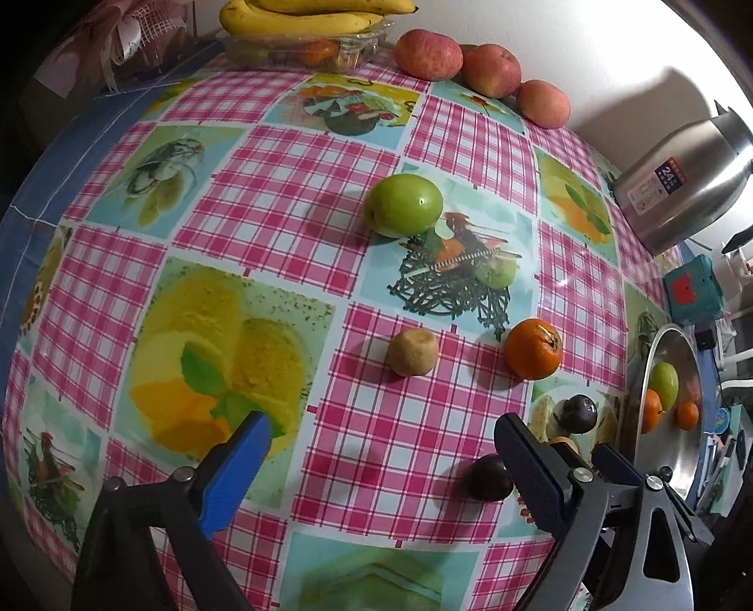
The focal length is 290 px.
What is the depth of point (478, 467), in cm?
13.5
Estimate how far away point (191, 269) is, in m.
0.143
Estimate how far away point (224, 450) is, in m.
0.073
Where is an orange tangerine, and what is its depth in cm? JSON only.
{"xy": [533, 349], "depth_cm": 14.3}
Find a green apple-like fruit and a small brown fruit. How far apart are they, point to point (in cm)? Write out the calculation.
Green apple-like fruit: pixel (405, 205), depth ≈ 14.3 cm
Small brown fruit: pixel (413, 351), depth ≈ 13.6 cm
Difference in the image plane ≈ 7.7 cm
Depth difference = 14.3 - 13.6 = 0.7 cm
Straight-line distance = √(difference in the image plane² + depth difference²) = √(7.7² + 0.7²) = 7.7 cm
